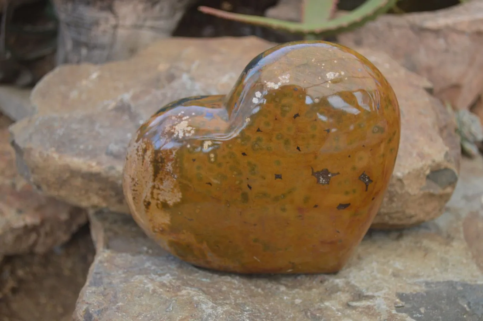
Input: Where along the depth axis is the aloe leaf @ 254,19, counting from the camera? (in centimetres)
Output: 48.2
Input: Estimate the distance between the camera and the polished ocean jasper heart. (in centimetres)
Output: 33.2
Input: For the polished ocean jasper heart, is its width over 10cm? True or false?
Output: True.
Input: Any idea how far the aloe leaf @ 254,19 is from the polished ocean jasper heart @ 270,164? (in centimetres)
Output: 18.0
